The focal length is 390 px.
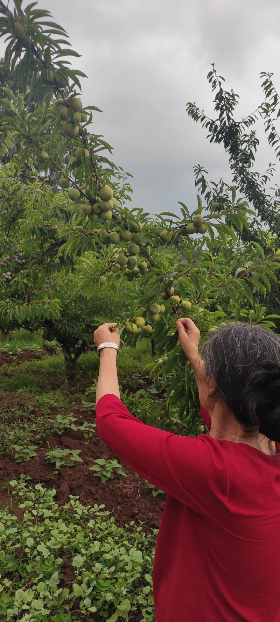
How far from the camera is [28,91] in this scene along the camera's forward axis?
70.3 inches

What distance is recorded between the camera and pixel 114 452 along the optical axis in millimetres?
1181

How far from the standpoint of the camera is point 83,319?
18.2 feet

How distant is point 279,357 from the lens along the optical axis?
1136mm

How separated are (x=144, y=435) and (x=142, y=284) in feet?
4.14

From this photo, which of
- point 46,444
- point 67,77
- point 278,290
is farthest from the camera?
point 278,290

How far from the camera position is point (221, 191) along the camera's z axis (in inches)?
236

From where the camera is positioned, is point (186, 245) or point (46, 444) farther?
point (46, 444)

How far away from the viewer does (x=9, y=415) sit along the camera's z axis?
434cm

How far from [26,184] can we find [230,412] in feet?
13.3

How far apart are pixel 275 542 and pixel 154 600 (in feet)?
1.86

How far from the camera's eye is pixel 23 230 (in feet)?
16.5

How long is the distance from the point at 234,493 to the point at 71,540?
1.97 meters

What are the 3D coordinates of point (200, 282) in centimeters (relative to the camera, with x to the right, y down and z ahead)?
(32, -15, 206)

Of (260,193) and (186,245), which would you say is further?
(260,193)

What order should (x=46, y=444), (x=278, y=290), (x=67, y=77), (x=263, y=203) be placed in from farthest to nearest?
(x=263, y=203) → (x=278, y=290) → (x=46, y=444) → (x=67, y=77)

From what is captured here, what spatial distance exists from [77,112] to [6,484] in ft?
9.25

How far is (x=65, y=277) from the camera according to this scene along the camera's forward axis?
5.66 metres

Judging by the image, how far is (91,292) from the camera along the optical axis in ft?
7.21

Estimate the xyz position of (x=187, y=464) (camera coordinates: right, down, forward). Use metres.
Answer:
(0.12, 0.40, 1.01)

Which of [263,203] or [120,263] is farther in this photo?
[263,203]

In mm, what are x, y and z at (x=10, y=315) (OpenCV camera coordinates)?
(-1366, 50, 4078)

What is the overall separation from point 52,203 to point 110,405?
345cm
